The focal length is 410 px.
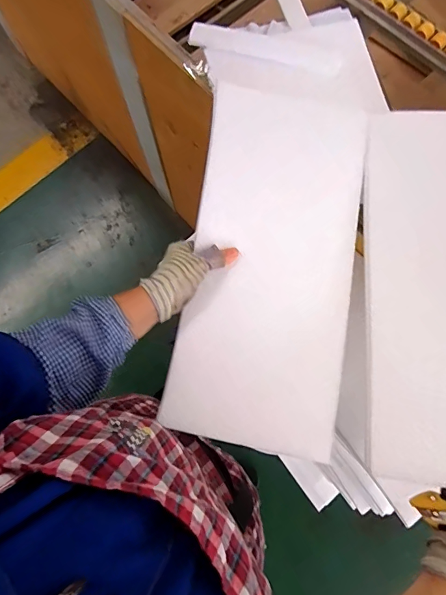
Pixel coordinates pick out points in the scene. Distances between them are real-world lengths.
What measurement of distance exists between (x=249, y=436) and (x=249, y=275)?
0.200 meters

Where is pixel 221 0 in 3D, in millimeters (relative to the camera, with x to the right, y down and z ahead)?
(-6, -1103, 1540)

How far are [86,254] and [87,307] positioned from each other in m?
1.163

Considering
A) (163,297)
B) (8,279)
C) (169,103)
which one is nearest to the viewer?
(163,297)

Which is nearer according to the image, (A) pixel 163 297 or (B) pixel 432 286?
(A) pixel 163 297

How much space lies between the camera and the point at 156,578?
0.241m

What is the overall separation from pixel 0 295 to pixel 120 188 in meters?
0.596

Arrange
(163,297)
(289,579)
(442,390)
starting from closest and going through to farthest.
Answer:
(163,297), (442,390), (289,579)

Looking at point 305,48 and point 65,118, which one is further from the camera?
point 65,118

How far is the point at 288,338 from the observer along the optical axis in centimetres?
52.4

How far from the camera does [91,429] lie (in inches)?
11.96

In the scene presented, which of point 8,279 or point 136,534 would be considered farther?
point 8,279

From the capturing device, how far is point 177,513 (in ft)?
0.850

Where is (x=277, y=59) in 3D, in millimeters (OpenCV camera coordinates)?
(88, -387, 673)

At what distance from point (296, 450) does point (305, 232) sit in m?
0.280

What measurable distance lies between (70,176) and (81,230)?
23.0cm

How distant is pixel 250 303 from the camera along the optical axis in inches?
20.85

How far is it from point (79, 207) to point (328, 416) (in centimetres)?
136.7

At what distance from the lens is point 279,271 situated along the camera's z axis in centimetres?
54.0

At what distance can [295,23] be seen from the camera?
0.704 m

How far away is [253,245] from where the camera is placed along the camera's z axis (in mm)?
544

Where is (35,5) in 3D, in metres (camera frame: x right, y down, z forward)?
(-0.650, -1.010, 1.432)

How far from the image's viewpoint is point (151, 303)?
484 mm
